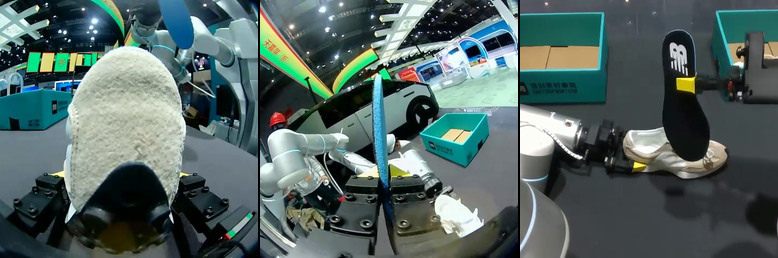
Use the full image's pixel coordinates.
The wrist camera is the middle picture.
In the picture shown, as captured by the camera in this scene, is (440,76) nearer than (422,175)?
No

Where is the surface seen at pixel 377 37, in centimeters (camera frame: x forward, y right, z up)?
(550.7, -71.6, 576.1)

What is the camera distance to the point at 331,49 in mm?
4711

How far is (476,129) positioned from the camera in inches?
17.18

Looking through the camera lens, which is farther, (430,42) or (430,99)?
(430,42)

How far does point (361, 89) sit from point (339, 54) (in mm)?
5082

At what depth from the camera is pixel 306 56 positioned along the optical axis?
4.121 metres

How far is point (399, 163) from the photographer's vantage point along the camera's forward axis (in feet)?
1.666

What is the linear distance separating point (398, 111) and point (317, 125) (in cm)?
197.5

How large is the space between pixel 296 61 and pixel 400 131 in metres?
6.153

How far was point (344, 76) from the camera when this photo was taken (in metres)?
6.041

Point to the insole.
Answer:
(378,123)

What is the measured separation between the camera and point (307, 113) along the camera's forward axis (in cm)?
231.3

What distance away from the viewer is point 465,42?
4065 mm

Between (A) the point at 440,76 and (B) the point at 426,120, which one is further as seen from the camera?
(A) the point at 440,76

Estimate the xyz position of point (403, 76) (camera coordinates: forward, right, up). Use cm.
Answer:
(677.9, 97.6, 337.0)

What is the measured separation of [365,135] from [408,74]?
5.868 meters

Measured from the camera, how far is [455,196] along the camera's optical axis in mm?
311
